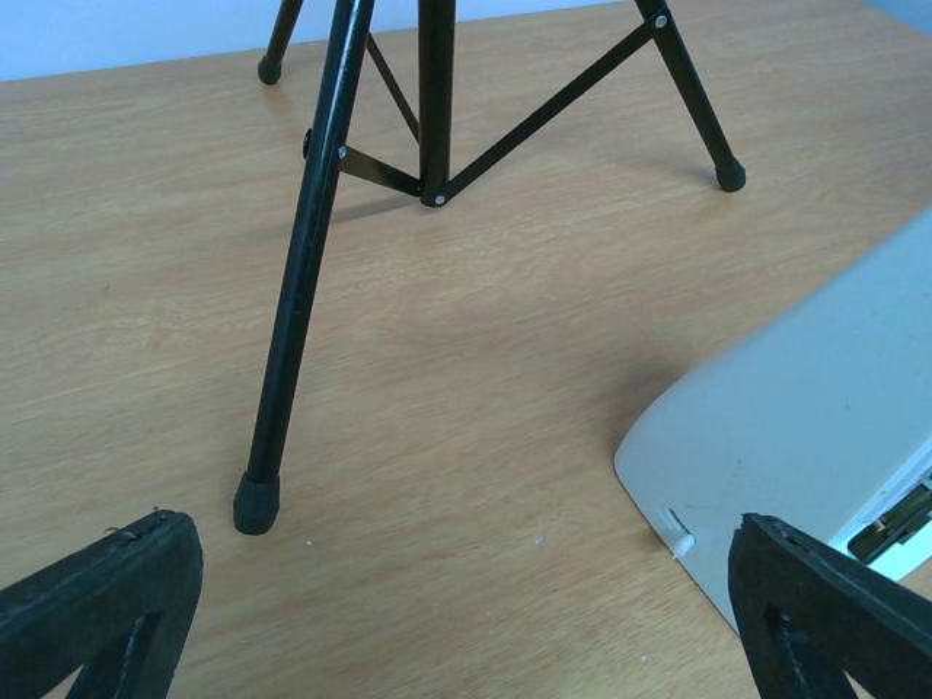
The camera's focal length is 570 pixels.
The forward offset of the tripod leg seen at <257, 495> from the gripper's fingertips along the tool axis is 11.2 cm.
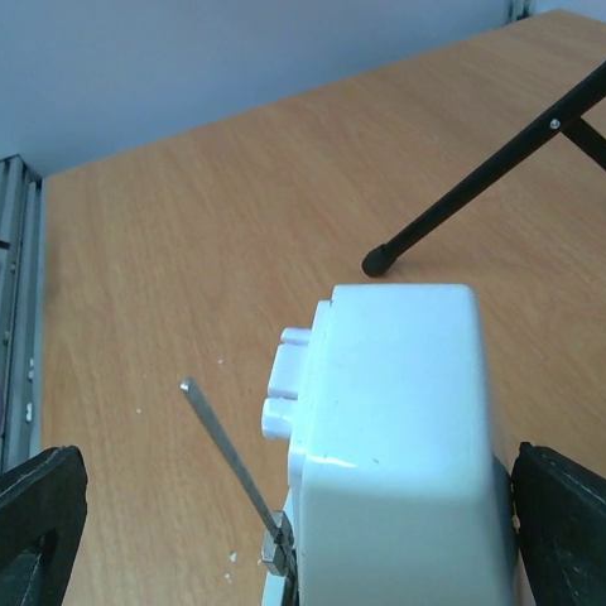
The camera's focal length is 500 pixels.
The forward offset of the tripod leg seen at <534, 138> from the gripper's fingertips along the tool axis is 19.3 cm.
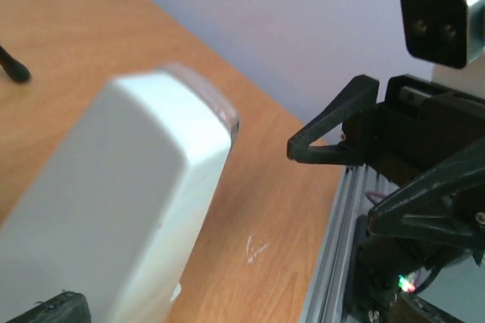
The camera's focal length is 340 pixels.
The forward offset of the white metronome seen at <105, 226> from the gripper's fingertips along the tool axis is 3.0 cm.
